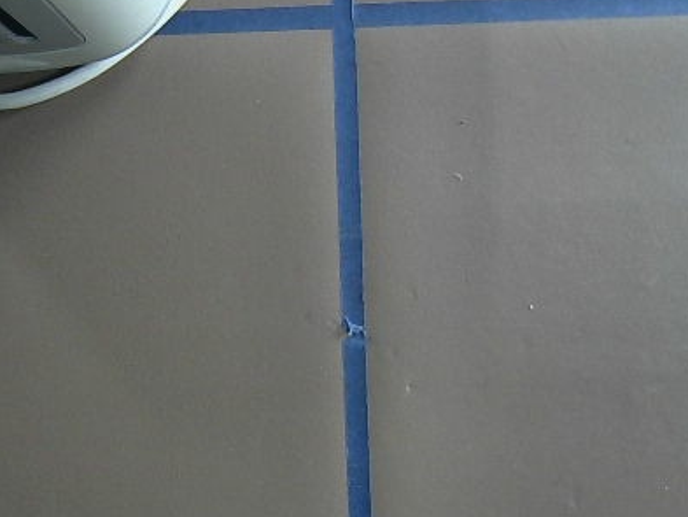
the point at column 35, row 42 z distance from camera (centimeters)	28.7
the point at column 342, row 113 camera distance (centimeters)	35.1
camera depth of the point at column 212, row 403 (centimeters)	34.5
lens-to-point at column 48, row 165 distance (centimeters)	34.5
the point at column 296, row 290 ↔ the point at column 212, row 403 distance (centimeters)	6.1
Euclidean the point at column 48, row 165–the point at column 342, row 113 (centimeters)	12.7
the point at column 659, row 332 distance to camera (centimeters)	35.3
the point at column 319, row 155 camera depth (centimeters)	35.0
